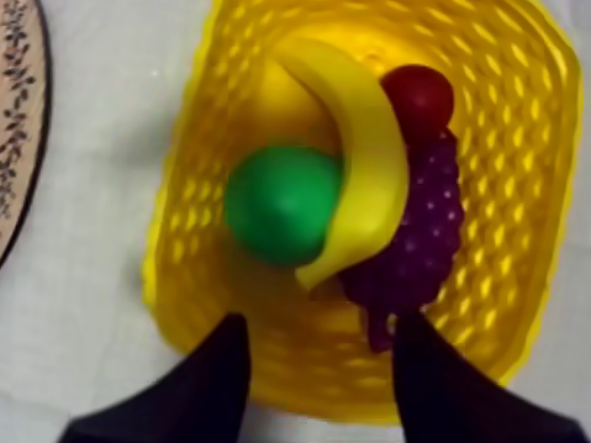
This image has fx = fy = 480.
1. The yellow basket at (534, 173) — depth?
[A] 8.9 inches [B] 4.7 inches
A
2. please estimate depth for the banana at (359, 148)
[A] 6.3 inches [B] 17.6 inches [C] 12.5 inches [D] 8.8 inches
D
3. Estimate the distance that separates the yellow basket at (534, 173) and point (220, 221).
[A] 64.7 inches [B] 30.1 inches [C] 6.5 inches [D] 14.0 inches
C
4. Range to the small red fruit at (418, 98)?
[A] 9.7 inches [B] 1.0 inches [C] 2.2 inches [D] 4.6 inches
A
